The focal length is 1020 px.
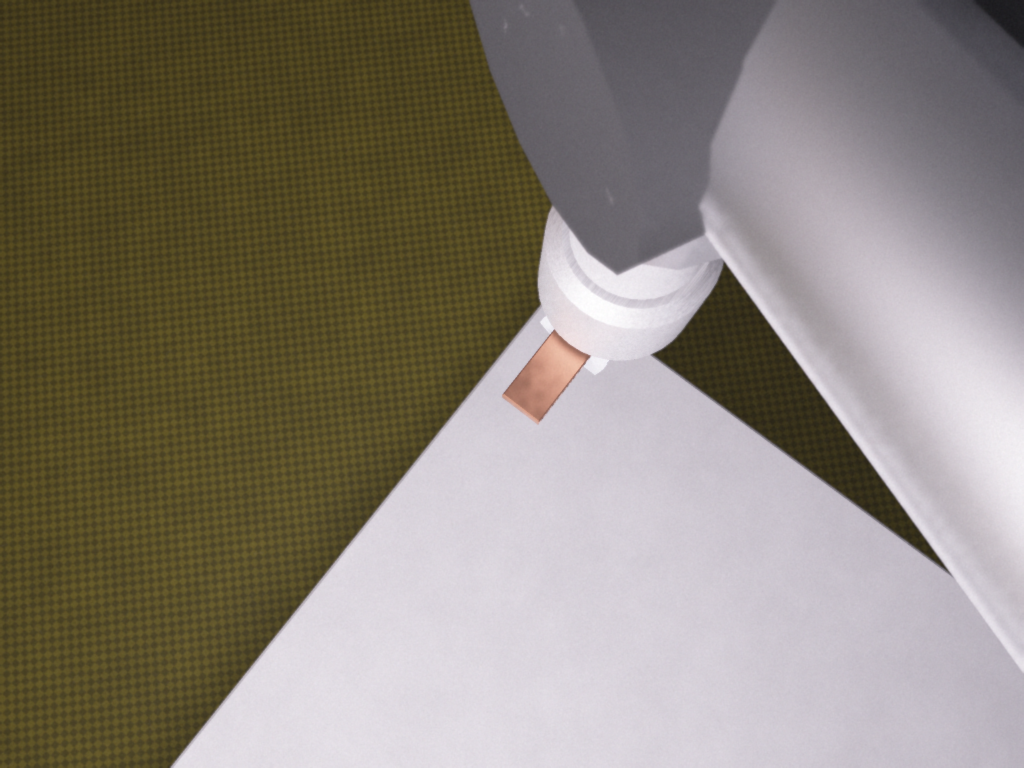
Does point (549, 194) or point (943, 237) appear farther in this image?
point (549, 194)

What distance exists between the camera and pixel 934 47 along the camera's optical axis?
143mm

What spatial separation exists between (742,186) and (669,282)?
13.2 centimetres

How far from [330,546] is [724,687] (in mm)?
906

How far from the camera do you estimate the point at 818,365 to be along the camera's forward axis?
0.501 feet

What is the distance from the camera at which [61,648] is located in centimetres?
148.8

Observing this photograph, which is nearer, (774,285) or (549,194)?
(774,285)

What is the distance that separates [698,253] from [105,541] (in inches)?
57.66

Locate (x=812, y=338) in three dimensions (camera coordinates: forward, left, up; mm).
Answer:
(152, -45, 7)

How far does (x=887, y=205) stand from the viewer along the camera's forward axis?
0.452 feet

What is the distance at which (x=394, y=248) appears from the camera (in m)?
1.635

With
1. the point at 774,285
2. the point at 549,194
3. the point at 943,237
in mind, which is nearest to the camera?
the point at 943,237

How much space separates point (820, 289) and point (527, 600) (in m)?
0.619

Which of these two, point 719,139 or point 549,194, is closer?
point 719,139

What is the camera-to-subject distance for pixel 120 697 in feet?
4.837

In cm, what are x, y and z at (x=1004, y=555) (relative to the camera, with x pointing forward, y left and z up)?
(12.9, -6.3, -2.2)

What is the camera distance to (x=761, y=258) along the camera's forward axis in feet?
0.515

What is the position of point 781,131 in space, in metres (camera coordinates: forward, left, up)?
(0.149, -0.040, 0.037)

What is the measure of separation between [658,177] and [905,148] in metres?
0.037

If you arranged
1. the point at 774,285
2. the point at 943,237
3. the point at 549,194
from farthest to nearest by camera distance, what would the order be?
the point at 549,194 → the point at 774,285 → the point at 943,237

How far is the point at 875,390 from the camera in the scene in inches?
5.59

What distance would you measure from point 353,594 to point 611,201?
23.95 inches

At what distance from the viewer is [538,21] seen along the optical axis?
0.168m
